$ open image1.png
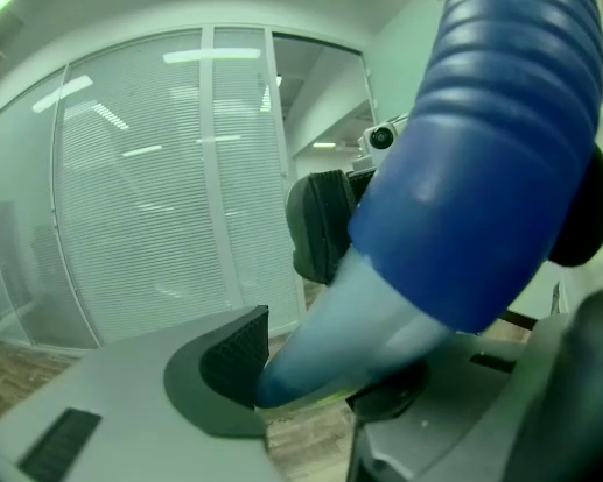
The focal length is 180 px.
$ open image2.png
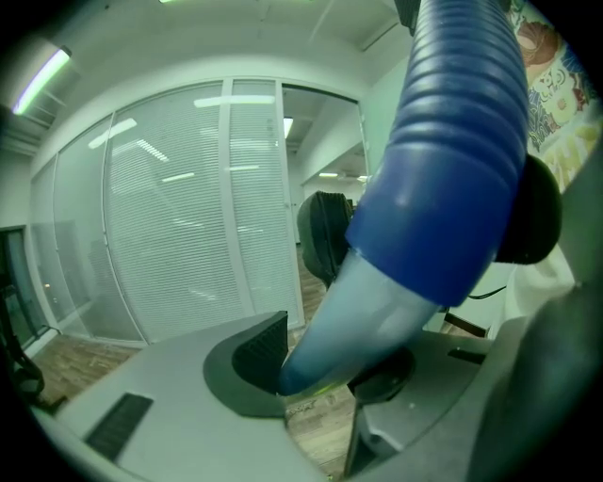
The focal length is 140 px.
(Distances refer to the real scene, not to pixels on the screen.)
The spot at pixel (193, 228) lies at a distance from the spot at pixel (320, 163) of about 3.523 metres.
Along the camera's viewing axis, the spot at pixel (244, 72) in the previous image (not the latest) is 0.896 metres out.
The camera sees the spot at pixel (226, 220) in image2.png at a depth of 1.065 metres.
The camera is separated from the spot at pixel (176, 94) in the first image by 0.779 metres.
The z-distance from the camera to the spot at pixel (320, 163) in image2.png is 3.548 metres.
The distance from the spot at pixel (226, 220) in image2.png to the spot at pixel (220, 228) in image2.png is 0.087 metres.
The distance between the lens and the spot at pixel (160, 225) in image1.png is 0.953 metres.
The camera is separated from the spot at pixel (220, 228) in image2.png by 1.068 metres.
